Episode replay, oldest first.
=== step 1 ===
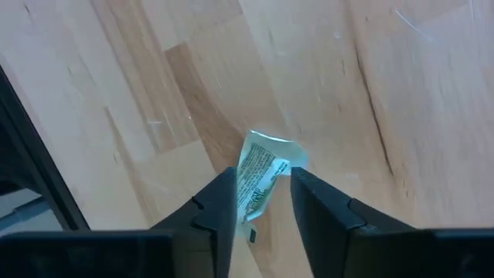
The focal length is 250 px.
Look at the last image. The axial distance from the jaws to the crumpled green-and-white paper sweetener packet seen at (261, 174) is 1.5 cm.
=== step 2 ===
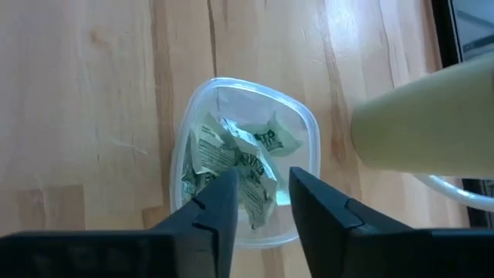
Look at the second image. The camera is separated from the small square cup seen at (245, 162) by 14.3 cm.
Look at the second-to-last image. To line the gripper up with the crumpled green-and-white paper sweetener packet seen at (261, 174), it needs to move 0.3 cm to the left.
